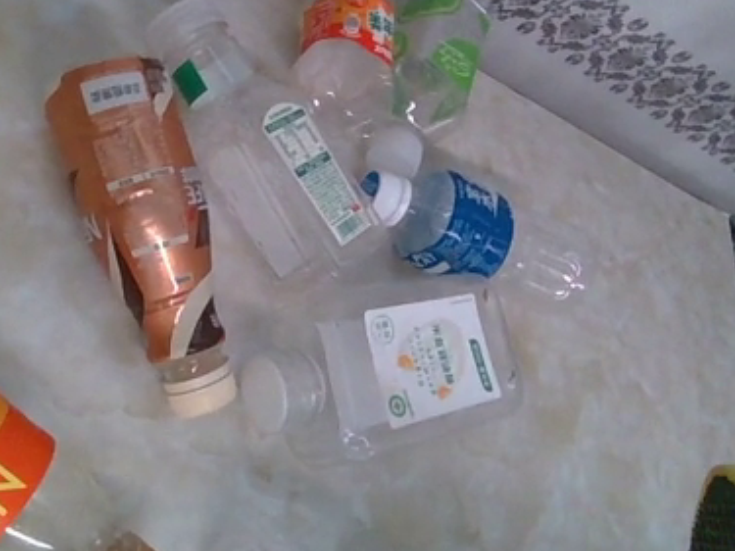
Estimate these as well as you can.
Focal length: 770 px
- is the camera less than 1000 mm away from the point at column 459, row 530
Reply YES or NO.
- YES.
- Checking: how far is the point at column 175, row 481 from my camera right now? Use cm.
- The camera sees the point at column 175, row 481 at a depth of 36.3 cm.
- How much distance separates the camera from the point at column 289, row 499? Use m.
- Looking through the camera, the point at column 289, row 499 is about 0.402 m away.
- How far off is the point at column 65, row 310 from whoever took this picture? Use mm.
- The distance between the lens and the point at column 65, row 310 is 346 mm.
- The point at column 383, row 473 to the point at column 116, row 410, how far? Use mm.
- Going straight from the point at column 383, row 473 to the point at column 116, row 410 covers 163 mm.
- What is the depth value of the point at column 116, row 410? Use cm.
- The camera is separated from the point at column 116, row 410 by 35.2 cm.
